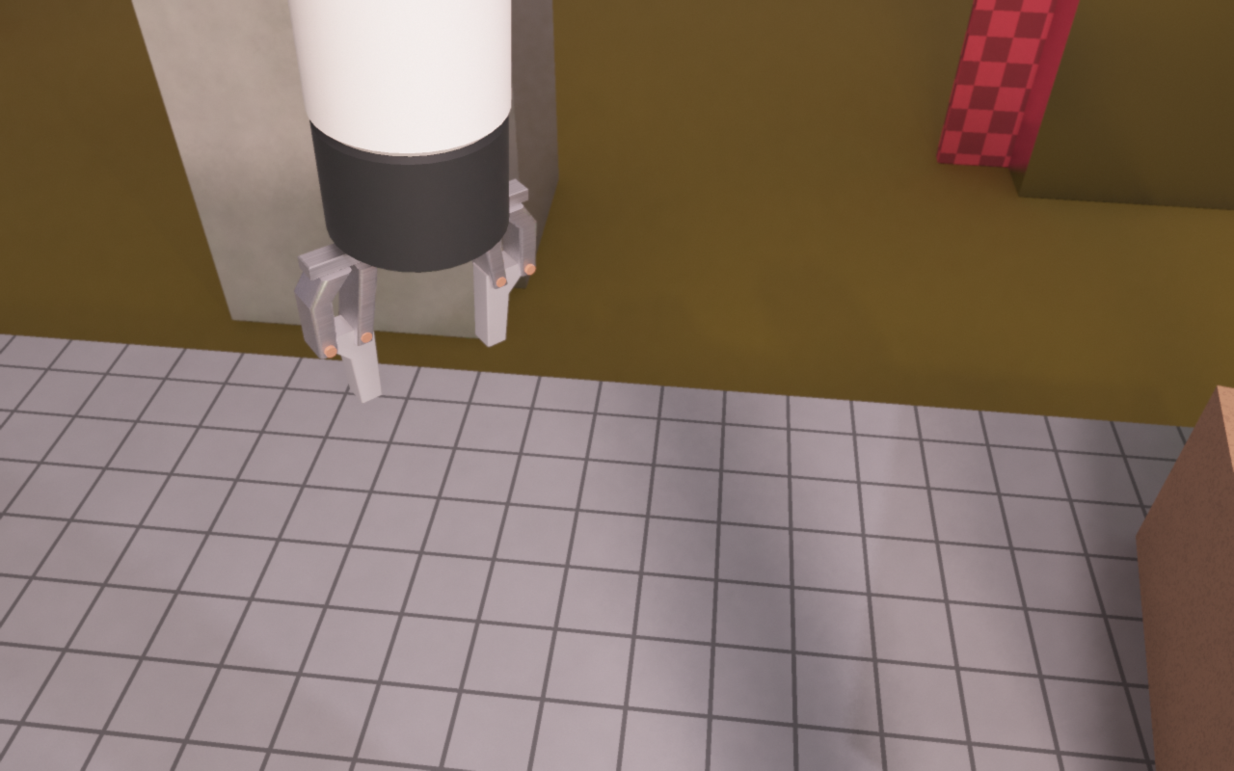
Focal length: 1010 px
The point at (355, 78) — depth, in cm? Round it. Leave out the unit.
31
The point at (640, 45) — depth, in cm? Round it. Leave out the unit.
266
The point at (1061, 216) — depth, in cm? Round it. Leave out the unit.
205
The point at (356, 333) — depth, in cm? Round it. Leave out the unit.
39
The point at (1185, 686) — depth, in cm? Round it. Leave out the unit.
48
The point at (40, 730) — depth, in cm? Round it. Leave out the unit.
50
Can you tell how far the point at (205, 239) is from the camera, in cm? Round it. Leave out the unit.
197
